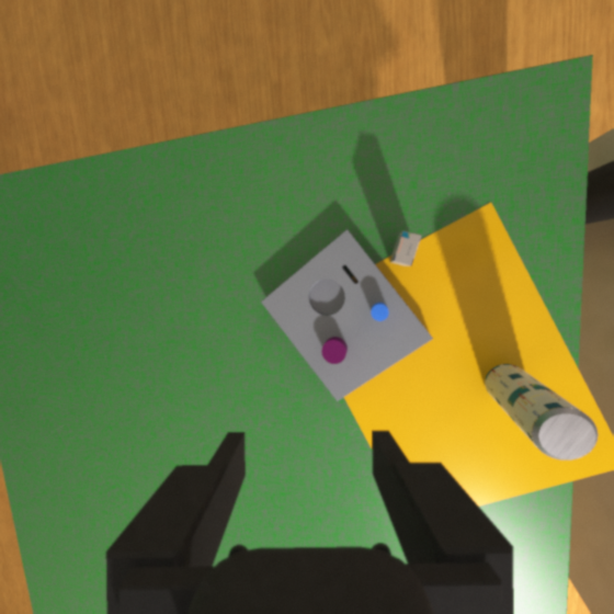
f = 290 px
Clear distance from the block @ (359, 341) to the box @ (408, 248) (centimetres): 1.8
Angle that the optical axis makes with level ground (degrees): 75
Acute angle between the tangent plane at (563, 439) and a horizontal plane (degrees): 0
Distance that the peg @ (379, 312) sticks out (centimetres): 2.2
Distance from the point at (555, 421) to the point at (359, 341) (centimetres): 22.0
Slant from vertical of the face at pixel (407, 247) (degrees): 90
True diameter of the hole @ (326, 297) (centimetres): 5.3
